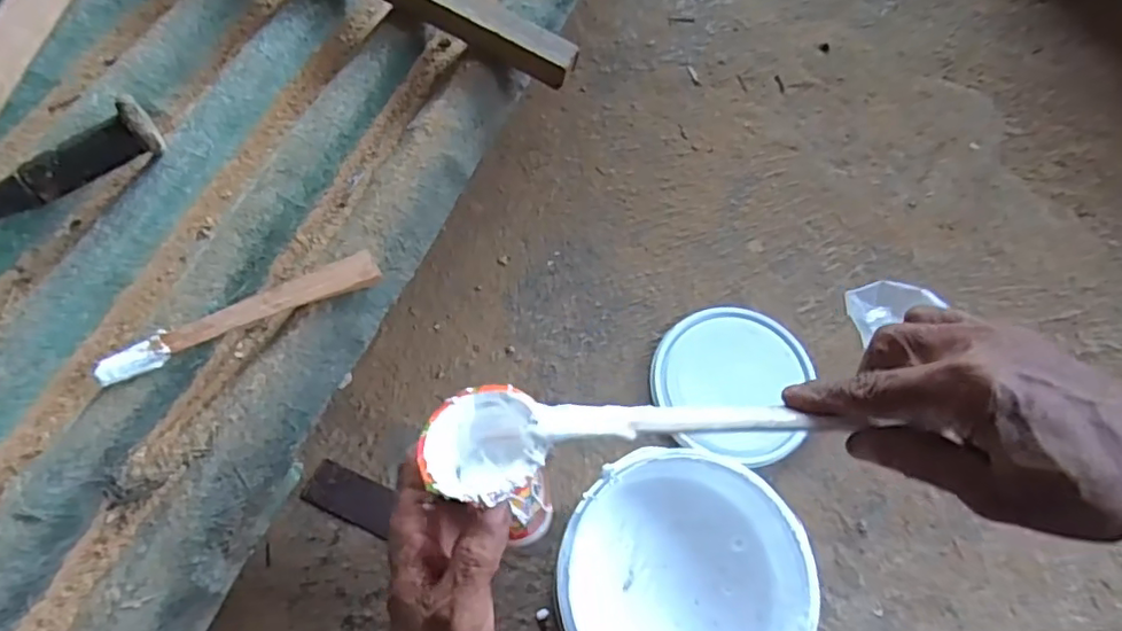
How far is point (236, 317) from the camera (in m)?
0.497
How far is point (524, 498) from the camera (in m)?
0.344
